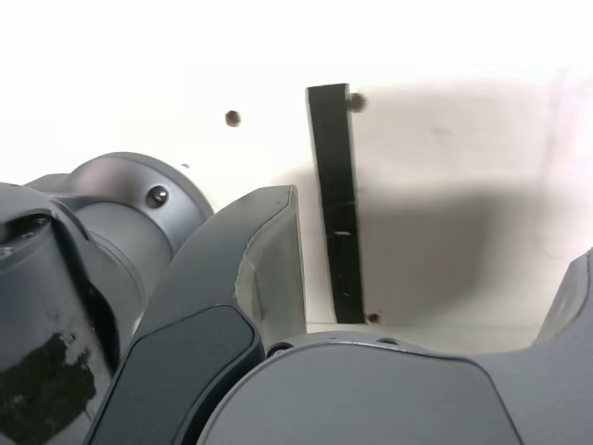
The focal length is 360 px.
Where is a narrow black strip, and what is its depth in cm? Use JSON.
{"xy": [337, 213], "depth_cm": 20.4}
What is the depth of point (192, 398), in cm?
6.0
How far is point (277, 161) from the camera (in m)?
0.196
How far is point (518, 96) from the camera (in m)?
0.161
